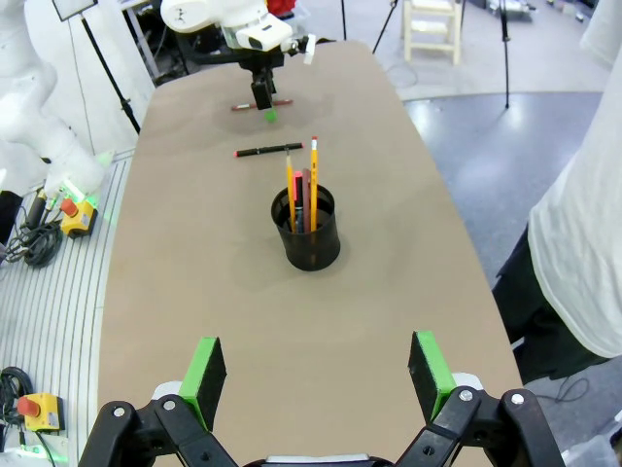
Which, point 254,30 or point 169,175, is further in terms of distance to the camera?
point 169,175

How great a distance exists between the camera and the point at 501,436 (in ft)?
0.303

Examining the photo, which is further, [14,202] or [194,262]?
[14,202]

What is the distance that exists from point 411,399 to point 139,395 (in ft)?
1.227

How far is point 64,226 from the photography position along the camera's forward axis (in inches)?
29.42

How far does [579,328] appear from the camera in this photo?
46.2 centimetres

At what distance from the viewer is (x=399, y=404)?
390 millimetres

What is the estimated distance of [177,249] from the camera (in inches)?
22.05

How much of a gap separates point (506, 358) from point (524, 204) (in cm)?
151.5

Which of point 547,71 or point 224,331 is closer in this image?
point 224,331

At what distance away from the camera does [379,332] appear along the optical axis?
1.457 feet

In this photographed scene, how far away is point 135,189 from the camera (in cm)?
65.6

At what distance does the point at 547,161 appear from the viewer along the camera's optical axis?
67.74 inches

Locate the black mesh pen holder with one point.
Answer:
(306, 231)

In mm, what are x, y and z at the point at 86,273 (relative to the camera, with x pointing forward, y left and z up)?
(725, 541, -74)

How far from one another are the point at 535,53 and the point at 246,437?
347.3 cm

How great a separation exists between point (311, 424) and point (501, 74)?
9.077 feet

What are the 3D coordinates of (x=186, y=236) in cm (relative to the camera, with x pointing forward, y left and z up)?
(57.2, 21.2, 1.0)
